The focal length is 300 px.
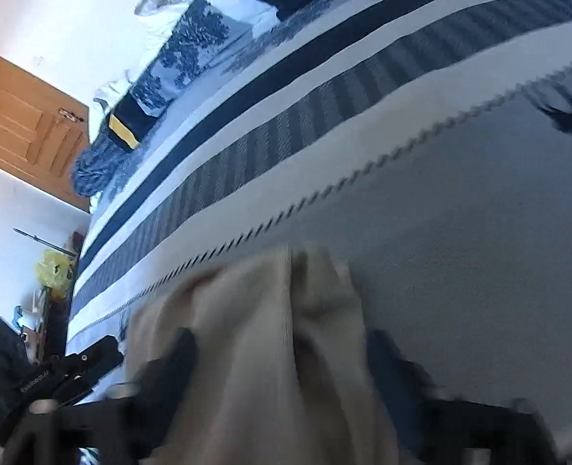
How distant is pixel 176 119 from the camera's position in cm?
69.7

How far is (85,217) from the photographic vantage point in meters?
2.387

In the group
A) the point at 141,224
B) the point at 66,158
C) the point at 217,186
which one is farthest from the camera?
the point at 66,158

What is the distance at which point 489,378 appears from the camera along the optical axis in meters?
0.119

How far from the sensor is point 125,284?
46.0cm

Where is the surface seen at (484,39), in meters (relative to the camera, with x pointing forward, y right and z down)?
(0.205, 0.206, -0.205)

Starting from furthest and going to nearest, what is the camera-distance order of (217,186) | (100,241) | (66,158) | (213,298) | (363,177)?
(66,158)
(100,241)
(217,186)
(363,177)
(213,298)

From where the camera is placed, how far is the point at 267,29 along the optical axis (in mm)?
609

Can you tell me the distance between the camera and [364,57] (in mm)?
313

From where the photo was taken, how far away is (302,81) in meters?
0.375

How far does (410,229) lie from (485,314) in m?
0.079

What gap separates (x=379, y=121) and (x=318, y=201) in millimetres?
98

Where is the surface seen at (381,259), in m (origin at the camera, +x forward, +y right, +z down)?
(0.197, 0.066, 0.018)

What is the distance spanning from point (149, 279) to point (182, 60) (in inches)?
29.43

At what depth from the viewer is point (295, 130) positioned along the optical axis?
331mm

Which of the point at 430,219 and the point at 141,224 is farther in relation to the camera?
the point at 141,224

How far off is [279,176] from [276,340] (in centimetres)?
20.1

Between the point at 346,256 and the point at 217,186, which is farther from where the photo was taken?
the point at 217,186

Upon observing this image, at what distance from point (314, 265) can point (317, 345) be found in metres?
0.050

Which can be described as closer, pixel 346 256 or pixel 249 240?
pixel 346 256

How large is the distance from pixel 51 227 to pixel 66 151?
70.4 cm

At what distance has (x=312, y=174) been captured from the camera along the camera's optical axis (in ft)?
0.915

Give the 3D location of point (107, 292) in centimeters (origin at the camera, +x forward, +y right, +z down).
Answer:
(51.6, -36.6, 11.9)
